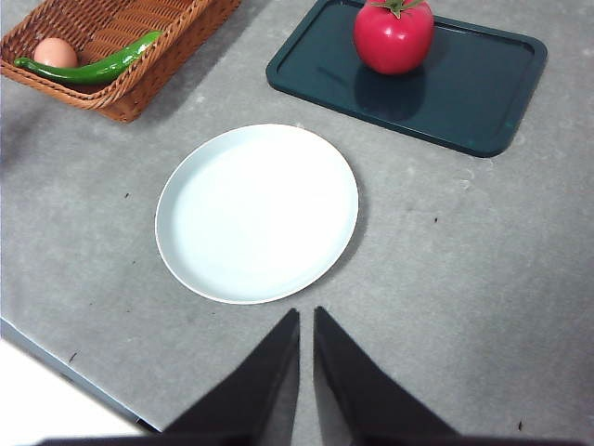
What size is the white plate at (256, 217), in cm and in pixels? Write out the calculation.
Actual span ≈ 18.6 cm
Edge pixels: (163, 260), (349, 167)
Span in the image = √((349 - 163)² + (260 - 167)²) = 208 px
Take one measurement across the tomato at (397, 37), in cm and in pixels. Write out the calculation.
Actual span ≈ 7.5 cm
Edge pixels: (354, 37), (432, 37)
Span in the image = 432 - 354 = 78 px
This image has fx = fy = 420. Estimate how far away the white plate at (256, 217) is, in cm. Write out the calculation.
Distance = focal length · actual span / span in the image = 420 · 18.6 / 208 = 37.6 cm
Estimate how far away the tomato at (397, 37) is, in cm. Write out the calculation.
Distance = focal length · actual span / span in the image = 420 · 7.5 / 78 = 40.4 cm
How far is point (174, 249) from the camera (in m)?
0.37
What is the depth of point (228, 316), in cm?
35.0
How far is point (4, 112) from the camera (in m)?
0.51
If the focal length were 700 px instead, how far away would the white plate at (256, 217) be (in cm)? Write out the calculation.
Distance = focal length · actual span / span in the image = 700 · 18.6 / 208 = 62.6 cm
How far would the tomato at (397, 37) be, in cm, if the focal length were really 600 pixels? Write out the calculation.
Distance = focal length · actual span / span in the image = 600 · 7.5 / 78 = 57.7 cm
